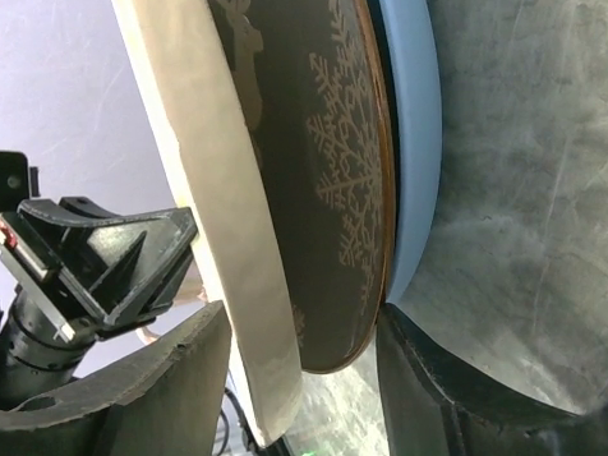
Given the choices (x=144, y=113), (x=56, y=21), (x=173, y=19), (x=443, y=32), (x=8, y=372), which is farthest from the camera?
(x=144, y=113)

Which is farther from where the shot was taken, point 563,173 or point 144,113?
point 144,113

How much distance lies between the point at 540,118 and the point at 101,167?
0.53m

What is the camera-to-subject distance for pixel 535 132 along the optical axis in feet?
0.40

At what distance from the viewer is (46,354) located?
326mm

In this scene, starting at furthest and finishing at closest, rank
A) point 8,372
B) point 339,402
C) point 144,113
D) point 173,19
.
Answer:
point 144,113
point 8,372
point 339,402
point 173,19

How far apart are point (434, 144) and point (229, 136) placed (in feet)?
0.18

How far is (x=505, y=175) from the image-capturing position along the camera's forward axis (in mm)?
133

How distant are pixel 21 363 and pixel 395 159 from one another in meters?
0.31

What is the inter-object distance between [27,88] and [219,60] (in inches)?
19.43

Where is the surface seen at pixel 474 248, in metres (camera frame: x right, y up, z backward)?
(0.051, -0.006, -0.149)

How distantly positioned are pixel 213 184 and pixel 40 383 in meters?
0.30

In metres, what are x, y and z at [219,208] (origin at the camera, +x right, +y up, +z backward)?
(-0.018, 0.004, -0.106)

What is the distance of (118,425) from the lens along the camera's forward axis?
68 mm

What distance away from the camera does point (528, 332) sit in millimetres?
134

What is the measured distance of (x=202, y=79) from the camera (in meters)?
0.10

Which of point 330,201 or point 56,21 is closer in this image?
point 330,201

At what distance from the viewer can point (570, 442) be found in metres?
0.04

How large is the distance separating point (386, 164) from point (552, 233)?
4.4cm

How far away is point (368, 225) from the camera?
141mm

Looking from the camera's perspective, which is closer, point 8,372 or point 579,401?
point 579,401

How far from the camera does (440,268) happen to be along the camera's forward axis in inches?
6.62

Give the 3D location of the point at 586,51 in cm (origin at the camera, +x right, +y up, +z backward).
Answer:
(5.9, 3.7, -10.4)
